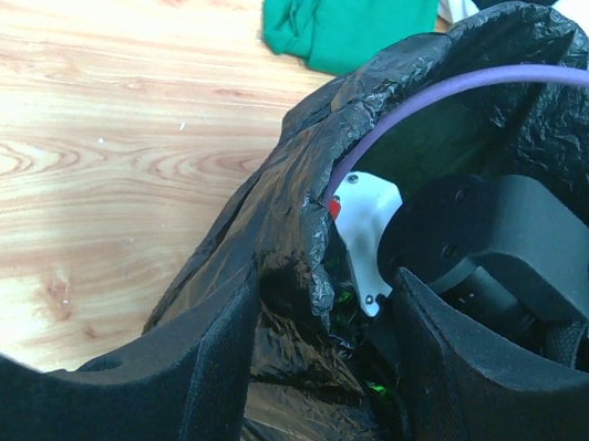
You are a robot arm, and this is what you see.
**Question:** How far is the green cloth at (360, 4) from the end of the gripper fingers in cm? A rough figure will do. Say it as you would aloud.
**Answer:** Forty-one centimetres.

